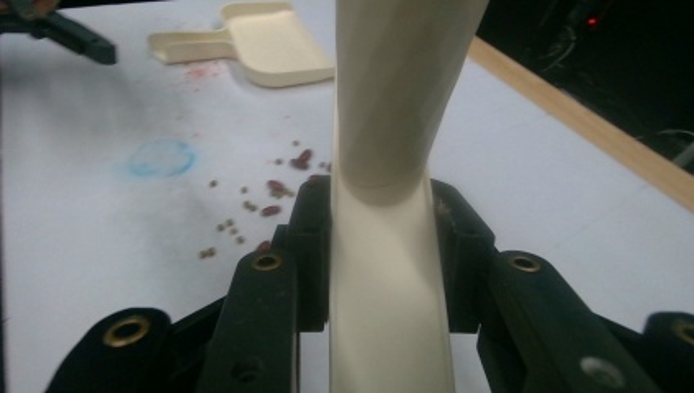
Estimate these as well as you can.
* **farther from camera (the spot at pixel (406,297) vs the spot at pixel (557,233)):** The spot at pixel (557,233)
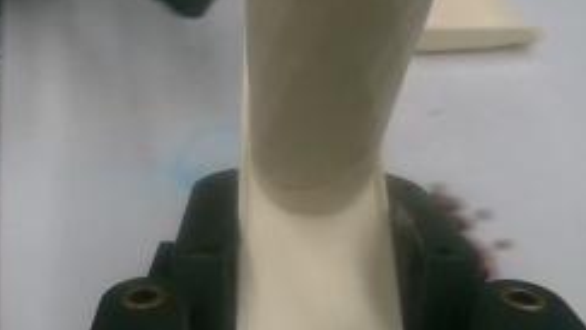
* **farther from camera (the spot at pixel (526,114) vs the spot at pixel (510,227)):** The spot at pixel (526,114)
